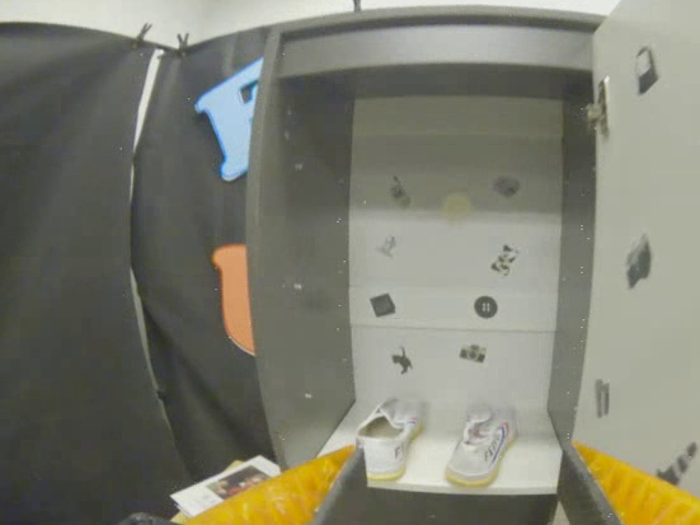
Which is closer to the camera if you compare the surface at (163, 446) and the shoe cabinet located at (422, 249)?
The shoe cabinet located at (422, 249).
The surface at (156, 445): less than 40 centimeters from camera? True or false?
False.
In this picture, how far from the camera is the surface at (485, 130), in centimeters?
About 61.7 centimeters.
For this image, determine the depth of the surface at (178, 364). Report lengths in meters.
About 0.955 meters.
